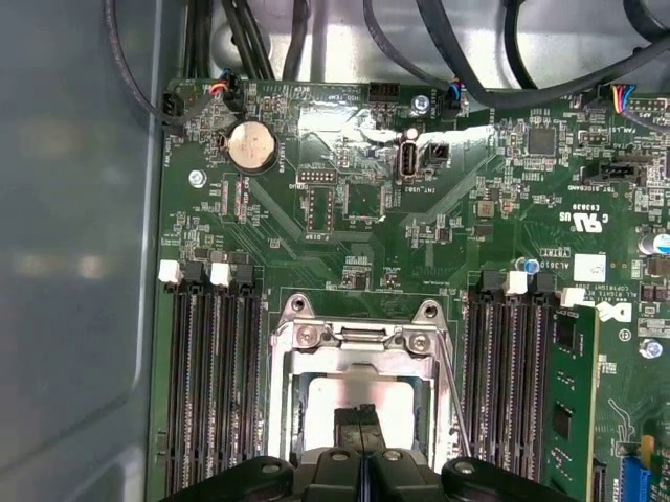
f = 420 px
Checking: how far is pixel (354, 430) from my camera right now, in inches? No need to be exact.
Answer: 5
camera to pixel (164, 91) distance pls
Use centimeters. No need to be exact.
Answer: 18
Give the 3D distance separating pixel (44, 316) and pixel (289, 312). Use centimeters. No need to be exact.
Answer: 9
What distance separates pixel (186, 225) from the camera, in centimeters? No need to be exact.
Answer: 18
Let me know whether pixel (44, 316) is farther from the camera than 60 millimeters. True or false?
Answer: true
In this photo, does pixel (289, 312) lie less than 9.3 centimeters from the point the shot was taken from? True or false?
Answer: false
